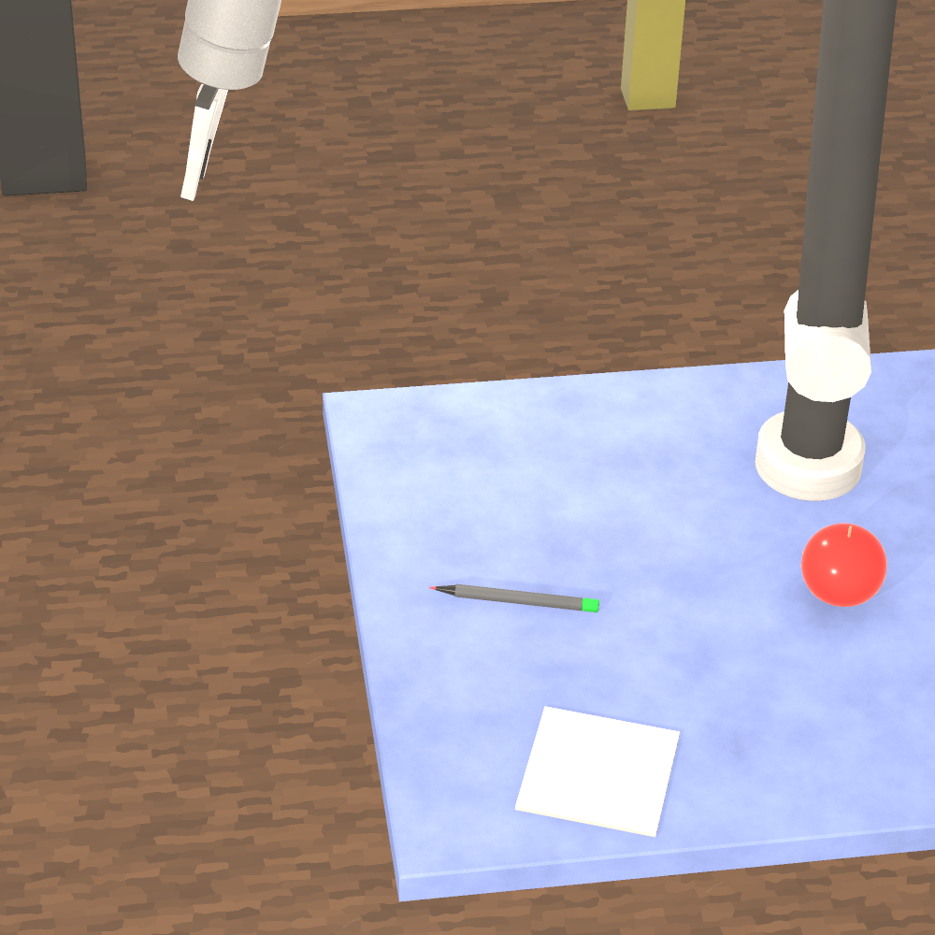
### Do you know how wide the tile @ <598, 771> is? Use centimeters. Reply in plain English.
I'd put it at 11 cm.

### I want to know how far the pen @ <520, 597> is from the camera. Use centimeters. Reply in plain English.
I'd estimate 205 cm.

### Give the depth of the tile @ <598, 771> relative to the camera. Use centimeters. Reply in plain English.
Its depth is about 191 cm.

